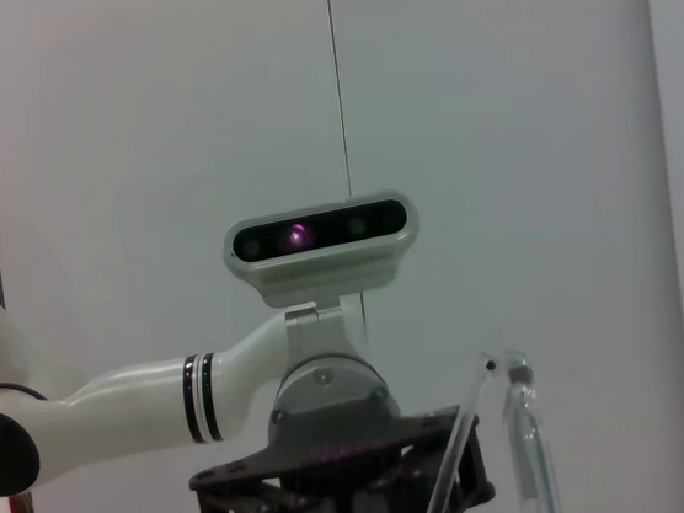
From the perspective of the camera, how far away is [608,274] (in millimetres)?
849

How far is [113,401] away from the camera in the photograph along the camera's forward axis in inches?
18.70

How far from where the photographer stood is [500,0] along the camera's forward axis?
33.06 inches

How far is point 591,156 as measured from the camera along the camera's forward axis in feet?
2.781

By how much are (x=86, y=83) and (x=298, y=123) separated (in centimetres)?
22.7

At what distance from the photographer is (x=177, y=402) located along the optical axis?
1.552 ft

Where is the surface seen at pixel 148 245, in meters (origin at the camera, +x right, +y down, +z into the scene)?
(-0.210, -0.012, 0.813)

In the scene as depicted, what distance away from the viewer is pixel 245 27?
0.819m

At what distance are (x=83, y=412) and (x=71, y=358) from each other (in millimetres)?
358

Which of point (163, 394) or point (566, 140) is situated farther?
point (566, 140)

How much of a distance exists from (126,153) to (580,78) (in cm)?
51.1

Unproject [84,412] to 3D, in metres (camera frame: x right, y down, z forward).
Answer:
(-0.162, 0.098, 0.474)

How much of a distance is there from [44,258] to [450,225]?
44.2 centimetres

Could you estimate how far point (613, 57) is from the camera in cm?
84.9

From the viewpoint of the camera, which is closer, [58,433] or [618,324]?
[58,433]

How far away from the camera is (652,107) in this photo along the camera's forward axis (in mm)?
852

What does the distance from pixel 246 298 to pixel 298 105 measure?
0.221 meters

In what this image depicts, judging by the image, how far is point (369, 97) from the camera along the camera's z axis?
2.724 feet

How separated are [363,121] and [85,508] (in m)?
0.519

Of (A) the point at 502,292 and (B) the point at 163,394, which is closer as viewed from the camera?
(B) the point at 163,394

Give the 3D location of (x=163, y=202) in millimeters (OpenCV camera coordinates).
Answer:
(-194, -59, 814)
